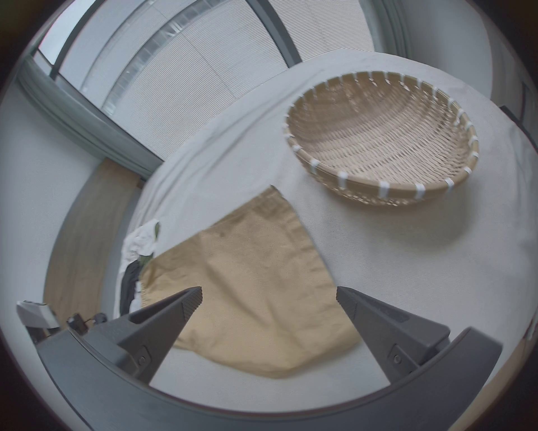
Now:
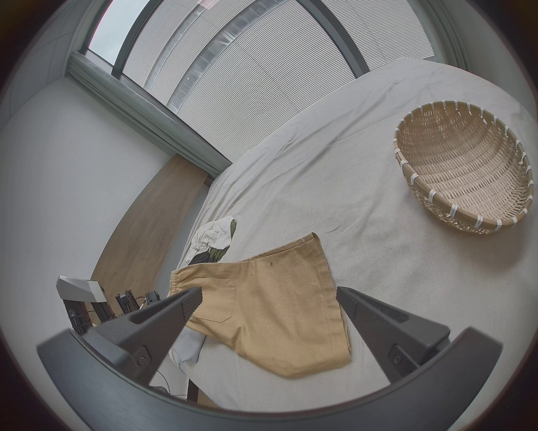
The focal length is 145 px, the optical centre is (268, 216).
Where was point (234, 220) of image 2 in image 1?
[158, 223]
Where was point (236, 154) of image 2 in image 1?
[169, 152]
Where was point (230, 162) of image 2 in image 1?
[162, 161]
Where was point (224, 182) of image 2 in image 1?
[155, 183]
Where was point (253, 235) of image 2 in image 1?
[172, 235]
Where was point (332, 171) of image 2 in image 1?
[241, 159]
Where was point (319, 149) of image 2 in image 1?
[234, 140]
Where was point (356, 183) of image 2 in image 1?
[259, 169]
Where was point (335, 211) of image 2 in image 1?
[237, 200]
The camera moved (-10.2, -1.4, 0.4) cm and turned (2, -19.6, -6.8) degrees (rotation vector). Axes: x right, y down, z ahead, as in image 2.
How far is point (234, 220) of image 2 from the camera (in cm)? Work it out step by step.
Match in image 1: (158, 223)
Lens distortion: too large to triangulate
Depth ≈ 60.1 cm
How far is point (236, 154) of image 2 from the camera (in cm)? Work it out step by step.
Match in image 1: (169, 152)
Lens distortion: too large to triangulate
Depth ≈ 131.6 cm
